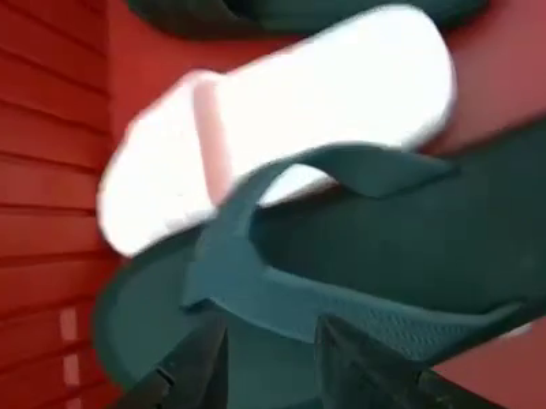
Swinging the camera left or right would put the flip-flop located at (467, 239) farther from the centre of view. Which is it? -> left
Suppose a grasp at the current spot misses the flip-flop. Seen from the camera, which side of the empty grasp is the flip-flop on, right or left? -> right
